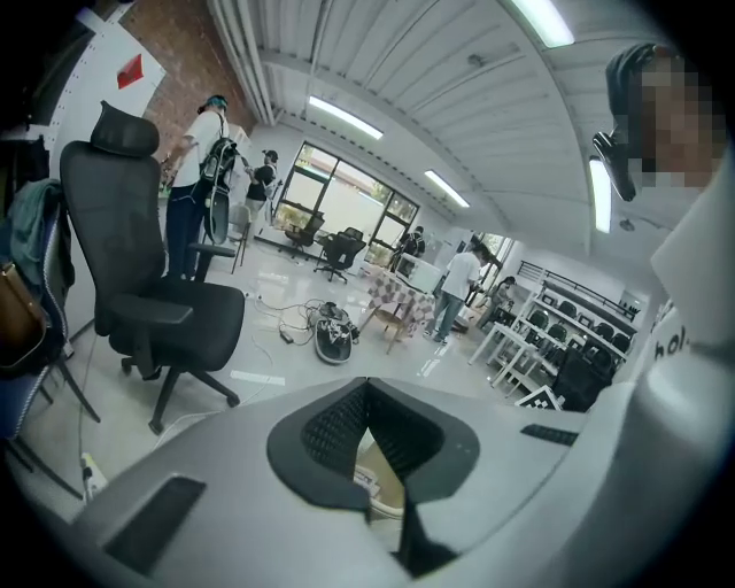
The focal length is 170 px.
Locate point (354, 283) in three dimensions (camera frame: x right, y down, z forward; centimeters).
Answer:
(-25.2, -19.7, 373.2)

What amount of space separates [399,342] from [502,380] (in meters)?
1.982

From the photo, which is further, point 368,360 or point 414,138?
point 414,138

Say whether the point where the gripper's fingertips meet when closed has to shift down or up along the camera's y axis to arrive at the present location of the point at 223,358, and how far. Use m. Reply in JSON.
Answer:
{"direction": "down", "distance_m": 0.170}

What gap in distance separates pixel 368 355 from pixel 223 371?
1.172 meters

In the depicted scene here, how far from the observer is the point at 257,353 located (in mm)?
1027

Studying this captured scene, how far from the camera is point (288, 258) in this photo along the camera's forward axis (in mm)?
3306

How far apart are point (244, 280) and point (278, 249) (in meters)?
2.049

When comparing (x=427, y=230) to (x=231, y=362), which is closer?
(x=231, y=362)

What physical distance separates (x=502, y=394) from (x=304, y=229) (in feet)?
15.498

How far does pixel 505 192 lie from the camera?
91.23 inches

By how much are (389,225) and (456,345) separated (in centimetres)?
360.4

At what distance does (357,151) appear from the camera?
11.045ft

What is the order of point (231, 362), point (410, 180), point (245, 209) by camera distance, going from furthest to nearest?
point (410, 180) > point (245, 209) > point (231, 362)

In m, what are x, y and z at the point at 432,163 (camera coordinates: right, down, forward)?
(1.301, -2.521, 2.800)

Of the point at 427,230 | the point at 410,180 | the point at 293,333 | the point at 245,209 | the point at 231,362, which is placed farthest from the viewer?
the point at 427,230

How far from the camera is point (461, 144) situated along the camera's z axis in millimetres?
1892

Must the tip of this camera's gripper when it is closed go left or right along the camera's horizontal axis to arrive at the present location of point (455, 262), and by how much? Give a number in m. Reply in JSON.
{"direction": "right", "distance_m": 1.330}

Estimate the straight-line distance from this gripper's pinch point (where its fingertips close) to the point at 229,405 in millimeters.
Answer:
999

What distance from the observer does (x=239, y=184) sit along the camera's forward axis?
2.577 meters

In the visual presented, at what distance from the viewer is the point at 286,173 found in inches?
128.25

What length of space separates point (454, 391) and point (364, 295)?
7.129ft

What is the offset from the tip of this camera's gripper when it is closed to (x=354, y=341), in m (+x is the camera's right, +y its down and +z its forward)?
(-0.122, 0.436, 1.550)

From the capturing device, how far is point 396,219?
473.4 cm

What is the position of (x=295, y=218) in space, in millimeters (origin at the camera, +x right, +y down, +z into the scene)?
(-1753, -1839, 3958)

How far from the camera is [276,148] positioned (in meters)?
2.887
